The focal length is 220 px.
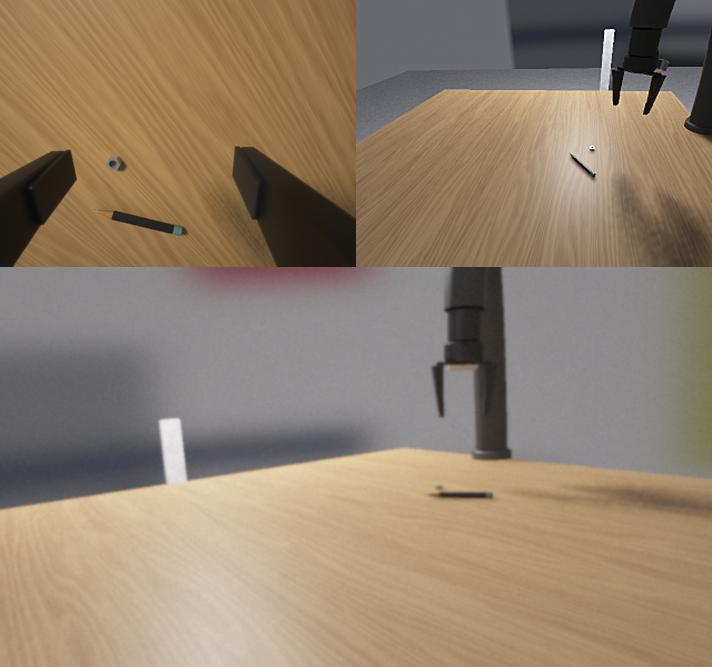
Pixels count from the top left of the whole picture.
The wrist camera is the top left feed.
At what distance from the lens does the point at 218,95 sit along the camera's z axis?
8.07 inches

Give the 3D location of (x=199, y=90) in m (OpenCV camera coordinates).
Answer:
(0.020, -0.040, 0.204)

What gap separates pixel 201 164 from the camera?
0.762ft

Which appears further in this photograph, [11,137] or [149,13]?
[11,137]

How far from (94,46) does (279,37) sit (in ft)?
0.517

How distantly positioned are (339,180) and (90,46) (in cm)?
28.2

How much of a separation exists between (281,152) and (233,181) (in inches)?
2.25

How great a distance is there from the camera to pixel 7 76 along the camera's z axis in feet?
0.664

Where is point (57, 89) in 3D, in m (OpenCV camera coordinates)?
(-0.112, -0.041, 0.206)

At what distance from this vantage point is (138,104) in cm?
21.0

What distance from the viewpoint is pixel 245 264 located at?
0.937ft

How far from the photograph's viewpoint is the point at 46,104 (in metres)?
0.211

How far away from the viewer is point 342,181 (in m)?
0.237

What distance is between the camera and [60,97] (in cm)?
20.9

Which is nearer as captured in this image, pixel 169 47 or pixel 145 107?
pixel 169 47

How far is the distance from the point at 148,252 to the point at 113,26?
10.26 inches

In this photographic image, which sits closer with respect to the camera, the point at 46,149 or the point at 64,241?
the point at 46,149
